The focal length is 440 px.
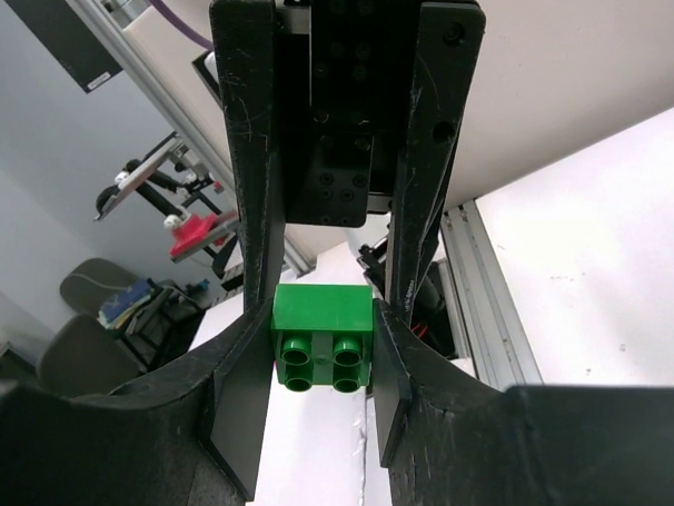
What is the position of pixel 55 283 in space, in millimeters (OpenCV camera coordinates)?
(-1718, 183, 2644)

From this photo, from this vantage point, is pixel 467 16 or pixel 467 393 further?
pixel 467 16

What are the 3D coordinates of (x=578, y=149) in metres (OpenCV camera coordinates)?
(0.426, -0.182, 0.760)

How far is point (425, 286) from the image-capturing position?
601mm

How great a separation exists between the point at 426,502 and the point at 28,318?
3.08 m

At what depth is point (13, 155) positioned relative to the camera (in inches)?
94.34

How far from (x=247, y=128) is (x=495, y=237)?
0.58 meters

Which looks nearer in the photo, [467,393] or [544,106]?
[467,393]

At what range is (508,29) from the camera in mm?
664

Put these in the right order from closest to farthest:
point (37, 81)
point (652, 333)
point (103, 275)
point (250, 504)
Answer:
point (250, 504), point (652, 333), point (37, 81), point (103, 275)

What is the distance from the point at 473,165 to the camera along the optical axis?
0.79m

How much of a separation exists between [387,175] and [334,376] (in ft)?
0.32

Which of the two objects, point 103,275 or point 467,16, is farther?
point 103,275

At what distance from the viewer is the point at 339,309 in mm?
135

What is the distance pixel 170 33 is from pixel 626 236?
28.13 inches

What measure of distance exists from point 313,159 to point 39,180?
287.2 cm

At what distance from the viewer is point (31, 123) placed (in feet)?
7.50

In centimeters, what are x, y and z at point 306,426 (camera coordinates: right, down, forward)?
(-4.2, 23.7, 59.6)

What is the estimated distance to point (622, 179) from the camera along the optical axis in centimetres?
60.4

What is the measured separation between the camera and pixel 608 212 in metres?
0.57

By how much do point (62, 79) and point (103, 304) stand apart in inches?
51.69

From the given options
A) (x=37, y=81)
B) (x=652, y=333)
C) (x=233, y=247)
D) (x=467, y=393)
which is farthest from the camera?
(x=37, y=81)

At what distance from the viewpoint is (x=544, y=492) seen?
0.03 meters
